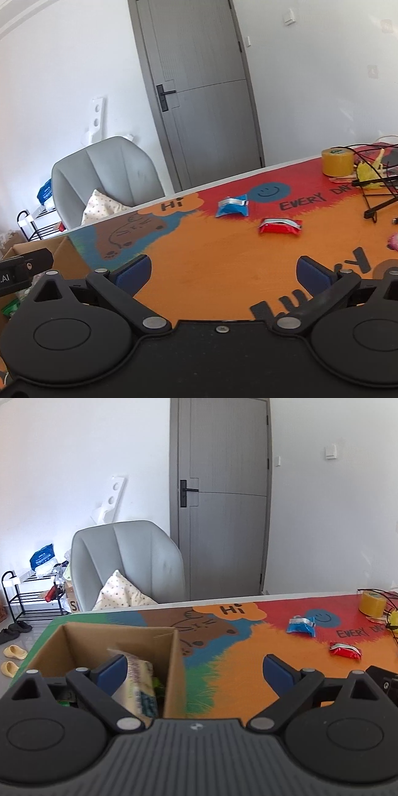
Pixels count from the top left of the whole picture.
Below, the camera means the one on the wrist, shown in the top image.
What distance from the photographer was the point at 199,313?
0.810ft

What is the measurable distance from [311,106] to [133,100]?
1.349 m

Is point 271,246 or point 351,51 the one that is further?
point 351,51

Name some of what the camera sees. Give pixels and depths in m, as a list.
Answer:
- counter [216,257]: 0.329 m
- red packet [280,226]: 0.330 m
- blue packet [232,205]: 0.412 m

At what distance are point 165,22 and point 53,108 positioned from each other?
119.9 centimetres

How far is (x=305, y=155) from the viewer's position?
4.215ft

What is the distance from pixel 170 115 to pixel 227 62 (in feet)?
2.195

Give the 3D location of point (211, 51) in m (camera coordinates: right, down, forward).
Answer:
(0.073, -1.226, 1.625)

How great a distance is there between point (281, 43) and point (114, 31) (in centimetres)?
133.4

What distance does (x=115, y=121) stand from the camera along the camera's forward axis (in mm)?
1752

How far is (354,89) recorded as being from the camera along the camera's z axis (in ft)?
2.254

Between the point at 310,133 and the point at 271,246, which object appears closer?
the point at 271,246

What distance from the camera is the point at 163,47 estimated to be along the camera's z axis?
1.564 m

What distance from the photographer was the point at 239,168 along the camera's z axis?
6.810ft

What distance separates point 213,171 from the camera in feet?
6.737

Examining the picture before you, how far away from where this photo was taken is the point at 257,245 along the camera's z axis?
32.9 cm

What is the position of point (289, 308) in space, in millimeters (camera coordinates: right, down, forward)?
(97, 121, 216)
